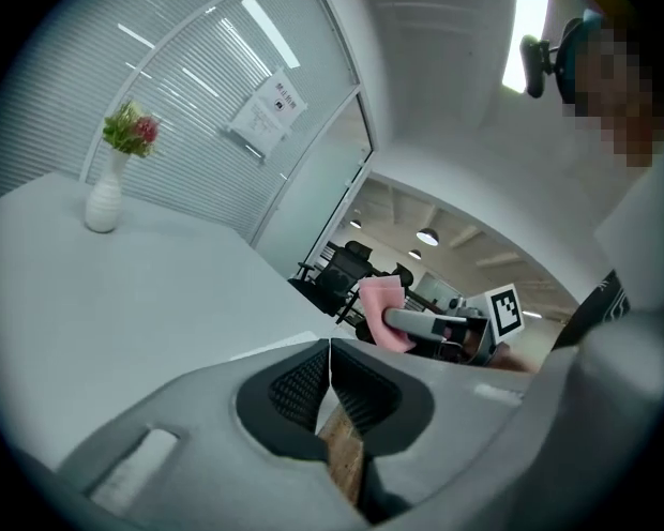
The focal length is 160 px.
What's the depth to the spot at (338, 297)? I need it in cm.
171.8

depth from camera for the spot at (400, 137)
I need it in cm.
204.7

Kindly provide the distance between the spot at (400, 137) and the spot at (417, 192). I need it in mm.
1072

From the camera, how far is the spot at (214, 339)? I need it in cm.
24.3

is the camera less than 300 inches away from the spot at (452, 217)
Yes.

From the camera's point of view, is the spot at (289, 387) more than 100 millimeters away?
No.

